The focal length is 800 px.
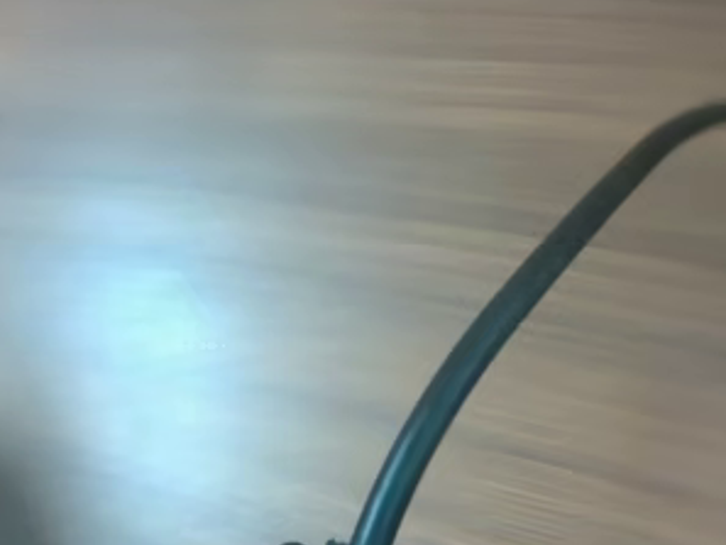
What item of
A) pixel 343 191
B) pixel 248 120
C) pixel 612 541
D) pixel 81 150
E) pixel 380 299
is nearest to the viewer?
pixel 612 541

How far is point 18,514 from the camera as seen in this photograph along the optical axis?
1.338ft

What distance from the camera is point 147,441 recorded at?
400 millimetres

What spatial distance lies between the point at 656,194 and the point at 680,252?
3.0 cm

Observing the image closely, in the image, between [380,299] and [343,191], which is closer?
[380,299]

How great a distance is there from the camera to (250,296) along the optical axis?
0.41m

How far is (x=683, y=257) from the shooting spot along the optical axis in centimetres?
35.3

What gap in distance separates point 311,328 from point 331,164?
0.09m

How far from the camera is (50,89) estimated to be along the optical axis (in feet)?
1.65

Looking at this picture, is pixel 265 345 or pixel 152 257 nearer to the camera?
pixel 265 345

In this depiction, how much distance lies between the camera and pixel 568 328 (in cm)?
35.6

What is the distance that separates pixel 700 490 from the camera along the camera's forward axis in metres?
0.32

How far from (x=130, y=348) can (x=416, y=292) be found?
15.8 centimetres

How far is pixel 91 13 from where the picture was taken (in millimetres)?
514

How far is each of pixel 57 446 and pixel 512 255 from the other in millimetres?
257

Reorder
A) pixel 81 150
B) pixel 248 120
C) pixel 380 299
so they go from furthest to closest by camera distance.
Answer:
1. pixel 81 150
2. pixel 248 120
3. pixel 380 299

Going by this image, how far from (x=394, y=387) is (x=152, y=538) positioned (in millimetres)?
141

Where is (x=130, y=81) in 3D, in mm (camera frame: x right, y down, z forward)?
(-143, -117, 484)

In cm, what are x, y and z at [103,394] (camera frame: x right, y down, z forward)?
(-13.9, 6.5, 41.6)

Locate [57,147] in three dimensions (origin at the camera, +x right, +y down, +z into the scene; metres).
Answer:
(-0.189, -0.077, 0.485)

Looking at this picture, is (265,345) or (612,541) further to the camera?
(265,345)

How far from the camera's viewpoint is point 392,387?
1.219 feet
